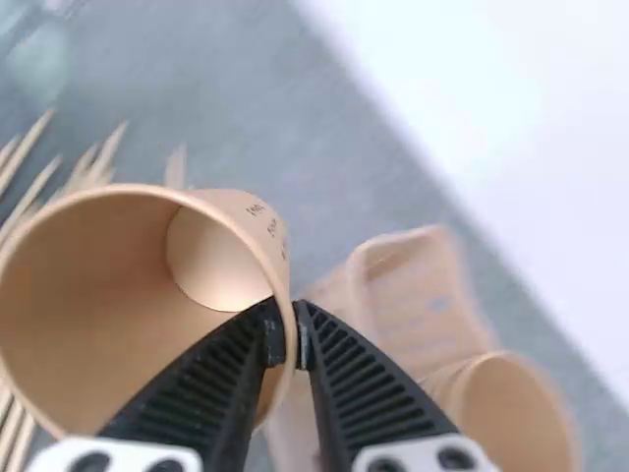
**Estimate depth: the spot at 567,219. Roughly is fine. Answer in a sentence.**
The spot at 567,219 has a depth from the camera of 46 cm.

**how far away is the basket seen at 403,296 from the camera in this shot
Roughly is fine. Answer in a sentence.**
The image puts the basket seen at 403,296 at a depth of 29 cm.

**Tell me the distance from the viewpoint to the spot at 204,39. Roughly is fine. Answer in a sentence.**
From the viewpoint of this photo, the spot at 204,39 is 42 cm away.

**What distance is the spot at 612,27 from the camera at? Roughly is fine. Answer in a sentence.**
The distance from the camera to the spot at 612,27 comes out to 35 cm.

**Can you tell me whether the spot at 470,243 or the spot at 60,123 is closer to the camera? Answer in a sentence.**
Of the spot at 470,243 and the spot at 60,123, the lower depth value goes to the spot at 60,123.

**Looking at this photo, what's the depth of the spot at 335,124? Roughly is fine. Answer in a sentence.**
Measured from the camera, the spot at 335,124 is 47 cm away.

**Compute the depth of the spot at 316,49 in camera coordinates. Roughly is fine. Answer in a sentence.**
The z-distance from the camera to the spot at 316,49 is 50 cm.

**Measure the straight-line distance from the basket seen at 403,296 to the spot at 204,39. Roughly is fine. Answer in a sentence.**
As the crow flies, the basket seen at 403,296 to the spot at 204,39 is 31 cm.

